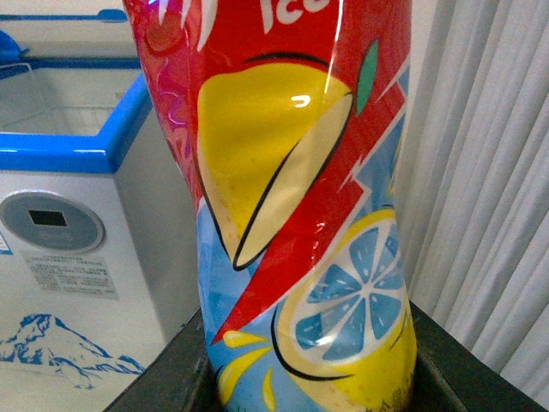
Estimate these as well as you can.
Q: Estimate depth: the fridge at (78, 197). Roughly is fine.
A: roughly 32 cm
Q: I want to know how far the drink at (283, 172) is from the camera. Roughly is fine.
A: roughly 6 cm
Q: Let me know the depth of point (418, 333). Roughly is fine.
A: roughly 7 cm
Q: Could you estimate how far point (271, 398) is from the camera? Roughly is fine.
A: roughly 6 cm
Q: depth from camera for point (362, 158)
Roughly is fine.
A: roughly 6 cm
